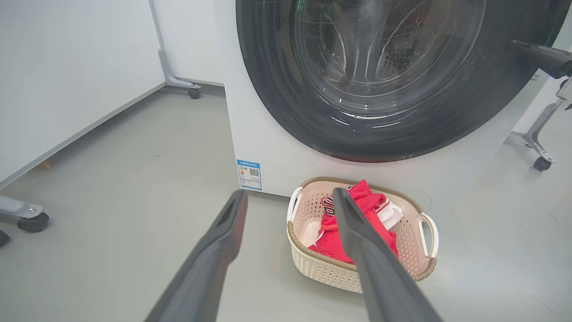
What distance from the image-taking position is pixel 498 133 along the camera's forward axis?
12.98 inches

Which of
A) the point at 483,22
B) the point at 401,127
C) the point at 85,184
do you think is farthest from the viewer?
the point at 85,184

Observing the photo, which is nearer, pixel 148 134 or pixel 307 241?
pixel 307 241

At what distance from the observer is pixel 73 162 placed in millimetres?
594

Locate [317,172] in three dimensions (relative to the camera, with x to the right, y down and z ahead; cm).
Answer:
(6.9, 3.9, 47.5)

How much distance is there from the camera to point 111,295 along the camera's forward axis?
389 mm

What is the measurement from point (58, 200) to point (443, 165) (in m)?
0.854

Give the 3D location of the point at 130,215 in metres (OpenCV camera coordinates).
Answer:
(-0.375, 0.147, 0.516)

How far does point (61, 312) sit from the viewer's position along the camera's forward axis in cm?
35.1

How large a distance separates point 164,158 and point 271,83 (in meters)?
0.485

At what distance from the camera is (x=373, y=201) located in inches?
16.26

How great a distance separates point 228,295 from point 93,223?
354 mm

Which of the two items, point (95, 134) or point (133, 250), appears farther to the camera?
point (95, 134)

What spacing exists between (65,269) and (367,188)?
0.613 m

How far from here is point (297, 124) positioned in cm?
39.8

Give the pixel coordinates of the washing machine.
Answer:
[263,147]

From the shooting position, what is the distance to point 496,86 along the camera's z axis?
27.9cm

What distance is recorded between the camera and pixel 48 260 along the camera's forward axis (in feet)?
1.330
